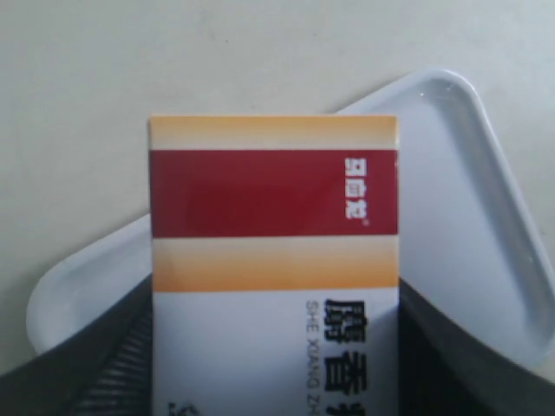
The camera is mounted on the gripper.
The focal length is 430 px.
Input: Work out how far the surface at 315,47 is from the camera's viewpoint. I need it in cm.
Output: The camera is 22.8 cm from the surface at 315,47.
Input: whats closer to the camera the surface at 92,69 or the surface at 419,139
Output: The surface at 92,69 is closest.
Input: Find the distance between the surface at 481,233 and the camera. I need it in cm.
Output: I'd say 25.8 cm.
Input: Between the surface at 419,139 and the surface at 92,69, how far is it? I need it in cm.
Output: Looks like 17.6 cm.
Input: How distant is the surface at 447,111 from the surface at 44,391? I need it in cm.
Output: approx 23.7 cm
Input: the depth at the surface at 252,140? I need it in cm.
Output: 9.8 cm from the camera.
